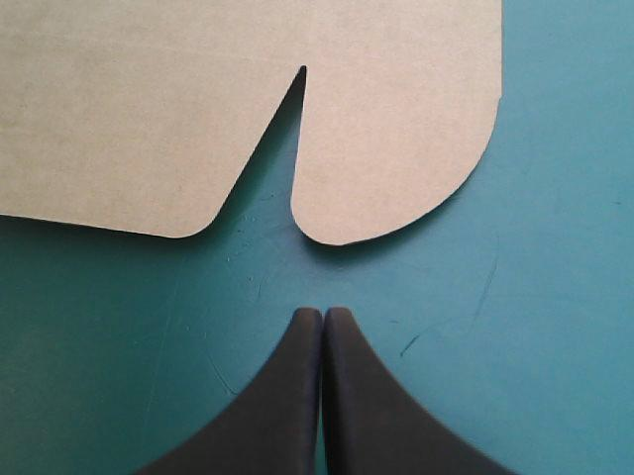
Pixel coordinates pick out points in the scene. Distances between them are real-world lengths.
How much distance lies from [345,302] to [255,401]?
104 mm

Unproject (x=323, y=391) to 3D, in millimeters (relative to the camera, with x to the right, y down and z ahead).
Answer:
(2, 37, 103)

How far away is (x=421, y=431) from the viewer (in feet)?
0.230

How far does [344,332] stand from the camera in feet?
0.339

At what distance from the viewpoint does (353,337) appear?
10.1 centimetres

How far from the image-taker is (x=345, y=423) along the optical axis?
73mm

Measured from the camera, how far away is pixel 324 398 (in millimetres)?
102

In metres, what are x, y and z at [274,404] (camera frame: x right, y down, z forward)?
(-0.006, 0.030, 0.077)

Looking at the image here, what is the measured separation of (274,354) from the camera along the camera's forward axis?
0.094 metres

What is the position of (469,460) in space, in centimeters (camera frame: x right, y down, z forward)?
(1.9, 3.1, 6.2)

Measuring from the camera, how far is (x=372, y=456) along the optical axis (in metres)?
0.063

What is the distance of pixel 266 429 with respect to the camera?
0.070 m

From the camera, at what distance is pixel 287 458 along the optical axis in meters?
0.062
